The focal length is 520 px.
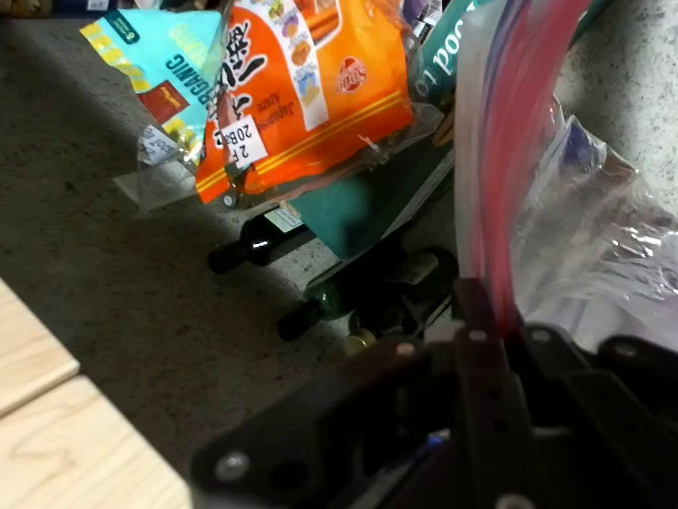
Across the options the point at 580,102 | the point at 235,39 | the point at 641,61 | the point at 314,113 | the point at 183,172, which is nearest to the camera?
the point at 314,113

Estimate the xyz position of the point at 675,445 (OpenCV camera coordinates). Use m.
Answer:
(0.053, 0.030, 0.078)

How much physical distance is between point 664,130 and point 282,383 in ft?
1.774

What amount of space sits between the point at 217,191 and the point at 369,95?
178 mm

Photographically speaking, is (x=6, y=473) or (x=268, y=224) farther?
(x=268, y=224)

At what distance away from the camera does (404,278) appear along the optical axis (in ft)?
2.253

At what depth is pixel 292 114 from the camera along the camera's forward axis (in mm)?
441

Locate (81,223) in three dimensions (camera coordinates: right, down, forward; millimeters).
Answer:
(-320, -38, 678)

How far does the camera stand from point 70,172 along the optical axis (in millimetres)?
722

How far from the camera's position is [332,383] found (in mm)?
108

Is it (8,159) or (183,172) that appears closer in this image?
(8,159)

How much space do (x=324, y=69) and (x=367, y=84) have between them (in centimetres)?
3.9

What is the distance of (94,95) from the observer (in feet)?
2.737

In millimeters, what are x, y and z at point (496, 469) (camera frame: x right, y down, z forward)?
(23, 31, 74)

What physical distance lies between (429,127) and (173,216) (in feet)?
1.455

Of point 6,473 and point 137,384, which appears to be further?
point 137,384

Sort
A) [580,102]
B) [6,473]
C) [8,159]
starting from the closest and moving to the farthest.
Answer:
[6,473], [580,102], [8,159]

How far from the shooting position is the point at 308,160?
45.7cm

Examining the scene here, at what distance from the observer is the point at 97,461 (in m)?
0.228

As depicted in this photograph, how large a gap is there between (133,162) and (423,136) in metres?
0.505

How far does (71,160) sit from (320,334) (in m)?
0.411

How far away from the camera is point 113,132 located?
800 millimetres

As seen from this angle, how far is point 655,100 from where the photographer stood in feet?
1.842
